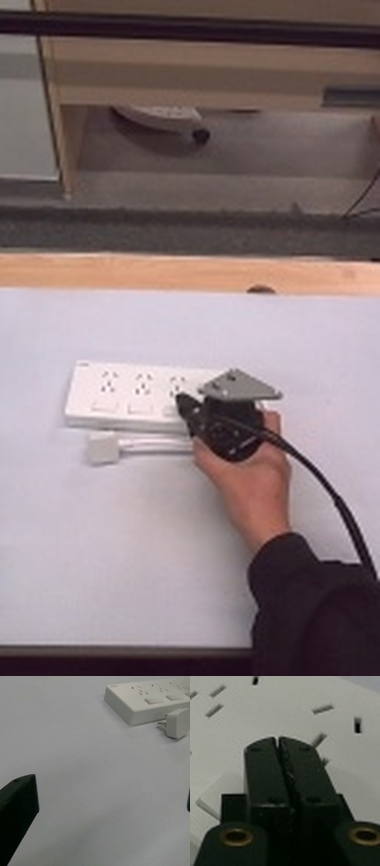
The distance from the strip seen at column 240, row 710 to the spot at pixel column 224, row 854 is 0.083 m.
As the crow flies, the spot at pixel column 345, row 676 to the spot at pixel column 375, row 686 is 0.015 m.
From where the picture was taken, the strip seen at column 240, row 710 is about 0.140 m away.
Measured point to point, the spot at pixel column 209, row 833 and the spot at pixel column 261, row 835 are 0.009 m apart.
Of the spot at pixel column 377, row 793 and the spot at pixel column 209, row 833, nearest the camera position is the spot at pixel column 209, row 833.
